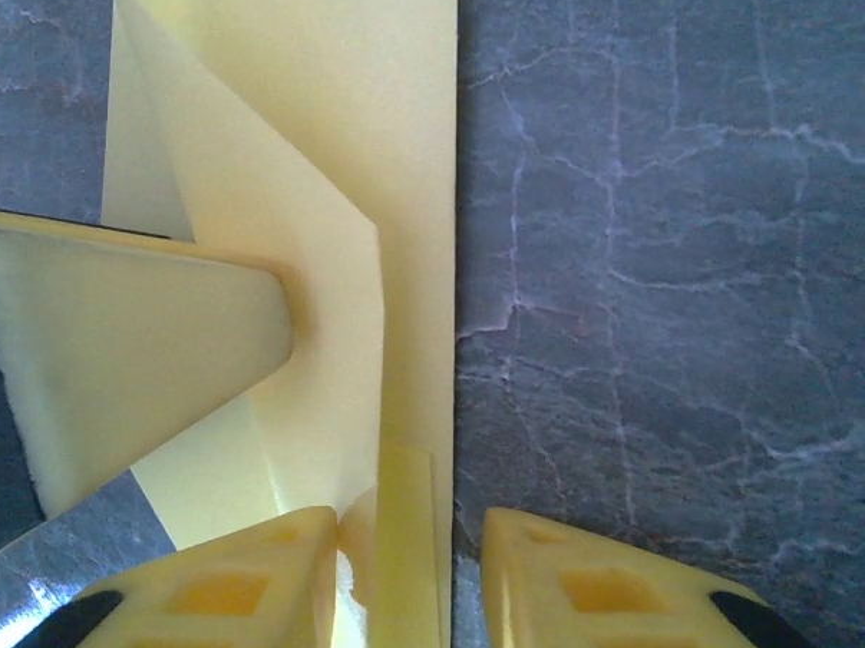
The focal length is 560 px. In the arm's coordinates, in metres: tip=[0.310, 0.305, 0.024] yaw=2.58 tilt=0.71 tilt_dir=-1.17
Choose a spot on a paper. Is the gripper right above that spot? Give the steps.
Paper: pixel (347, 128)
Going straight down, the gripper lands at: (422, 527)
Error right in the picture ≈ -0.013 m
Error up in the picture ≈ 0.068 m
Picture right, in the arm's axes = (cos(yaw), sin(yaw)) = (cos(2.58), sin(2.58)) = (-0.846, 0.533)
Picture up, in the arm's axes = (-sin(yaw), cos(yaw)) = (-0.533, -0.846)
Move = error right × picture right + error up × picture up = -0.013 × (-0.846, 0.533) + 0.068 × (-0.533, -0.846) = (-0.025, -0.064) m
Target = tip + move = (0.310, 0.305) + (-0.025, -0.064) = (0.285, 0.241) m
Distance to move = √((-0.025)² + (-0.064)²) = 0.069 m
Lined up (within 0.02 m)? 0.069 ≥ 0.02, so no
